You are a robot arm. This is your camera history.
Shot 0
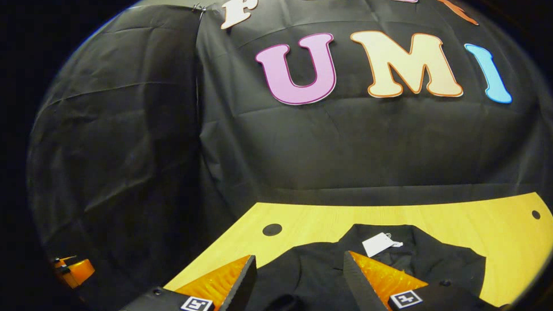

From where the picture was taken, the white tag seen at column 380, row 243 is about 30.9 centimeters away.
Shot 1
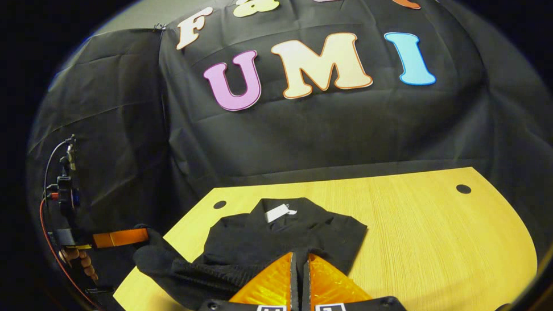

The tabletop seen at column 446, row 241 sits 20.9 centimeters from the camera.
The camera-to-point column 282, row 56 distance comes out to 70.7 centimeters.
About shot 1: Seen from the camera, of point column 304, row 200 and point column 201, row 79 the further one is point column 201, row 79.
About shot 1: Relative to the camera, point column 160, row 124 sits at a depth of 93.7 centimeters.
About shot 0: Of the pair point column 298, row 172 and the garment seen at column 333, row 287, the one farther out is point column 298, row 172.
